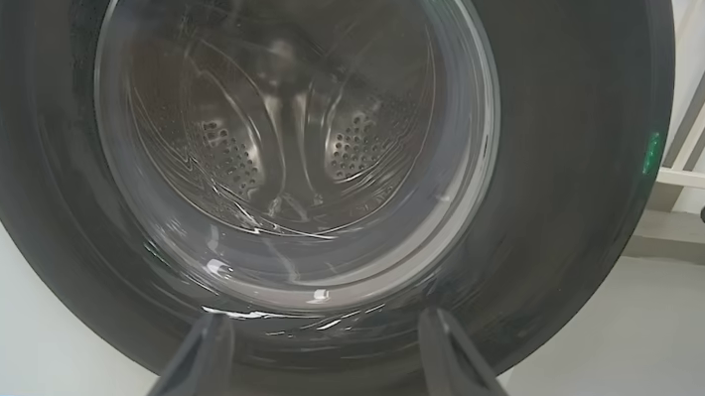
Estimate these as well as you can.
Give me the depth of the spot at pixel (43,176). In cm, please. roughly 35.5 cm
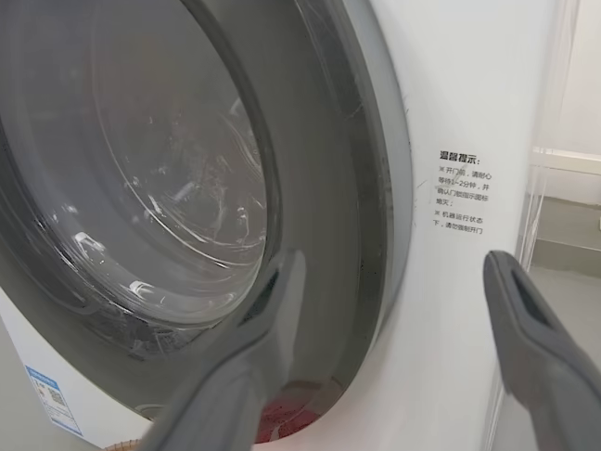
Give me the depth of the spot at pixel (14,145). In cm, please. roughly 44.1 cm
